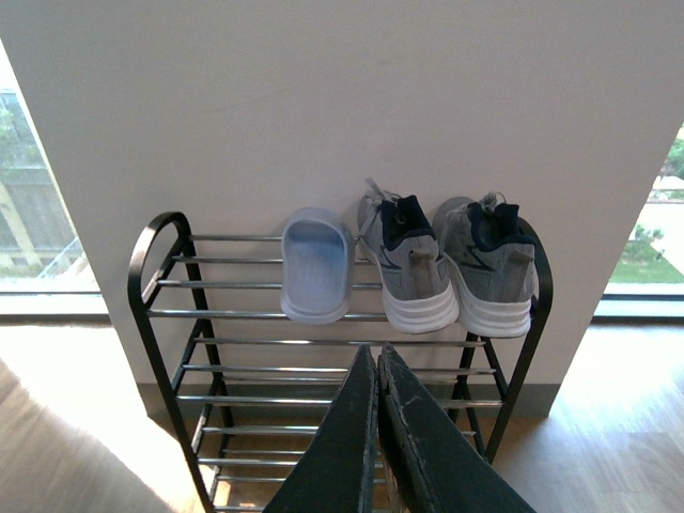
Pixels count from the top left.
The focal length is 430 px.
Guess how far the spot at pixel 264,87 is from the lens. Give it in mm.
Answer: I'd say 532 millimeters.
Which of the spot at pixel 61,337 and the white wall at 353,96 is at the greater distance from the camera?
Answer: The spot at pixel 61,337 is the more distant one.
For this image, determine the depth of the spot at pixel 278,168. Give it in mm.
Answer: Somewhere near 596 millimeters.
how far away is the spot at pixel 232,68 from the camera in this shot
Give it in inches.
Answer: Around 20.4 inches.
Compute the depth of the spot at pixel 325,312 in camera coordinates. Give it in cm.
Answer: I'd say 48.0 centimeters.
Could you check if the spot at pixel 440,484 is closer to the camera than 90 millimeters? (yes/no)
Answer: yes
